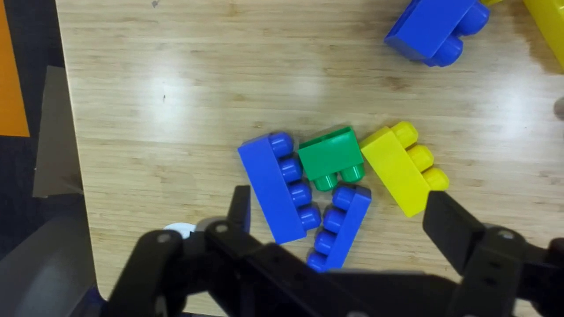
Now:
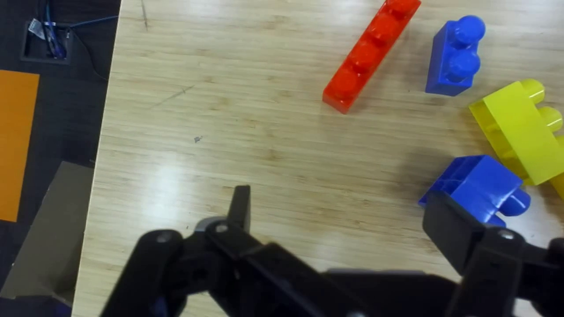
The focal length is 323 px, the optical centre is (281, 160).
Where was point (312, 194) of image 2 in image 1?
[278, 47]
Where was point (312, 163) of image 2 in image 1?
[275, 12]
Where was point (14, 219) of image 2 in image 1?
[27, 134]
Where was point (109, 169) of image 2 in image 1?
[77, 48]
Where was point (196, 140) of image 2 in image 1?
[154, 4]
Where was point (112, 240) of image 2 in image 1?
[100, 117]
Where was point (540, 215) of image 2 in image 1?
[507, 36]
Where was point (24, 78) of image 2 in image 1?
out of view
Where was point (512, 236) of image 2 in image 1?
on the gripper
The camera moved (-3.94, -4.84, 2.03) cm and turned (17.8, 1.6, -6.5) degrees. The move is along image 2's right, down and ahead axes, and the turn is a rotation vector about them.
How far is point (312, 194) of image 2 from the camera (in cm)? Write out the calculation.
In image 1: (278, 47)
Lens distortion: small
Corrected for the turn = (278, 47) rotated by (-17.8, -1.6, 6.5) degrees = (276, 151)
Shift in y = 151 - 194 = -43 px
Pixels from centre = 151 - 160 = -9 px
Depth = (focal length * move down - pixels from centre * move ahead) / shift = (323 * (-4.84) - (-9) * 2.03) / (-43) = (-1563.32 - (-18.27)) / (-43) = -1545.05 / (-43) = 35.9 cm
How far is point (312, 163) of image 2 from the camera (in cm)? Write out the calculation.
In image 1: (275, 12)
Lens distortion: small
Corrected for the turn = (275, 12) rotated by (-17.8, -1.6, 6.5) degrees = (277, 121)
Shift in y = 121 - 163 = -42 px
Pixels from centre = 121 - 160 = -39 px
Depth = (focal length * move down - pixels from centre * move ahead) / shift = (323 * (-4.84) - (-39) * 2.03) / (-42) = (-1563.32 - (-79.17)) / (-42) = -1484.15 / (-42) = 35.3 cm
